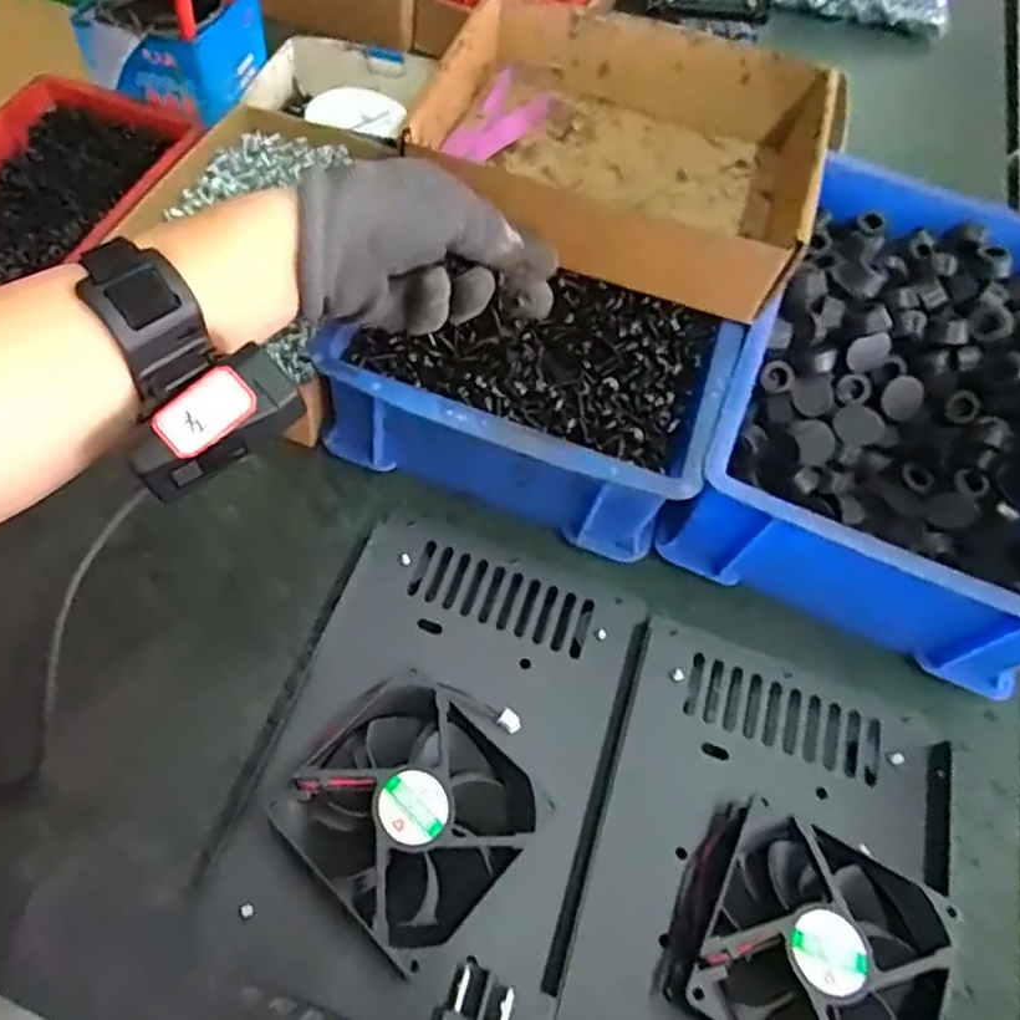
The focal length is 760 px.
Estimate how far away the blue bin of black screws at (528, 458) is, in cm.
43.6
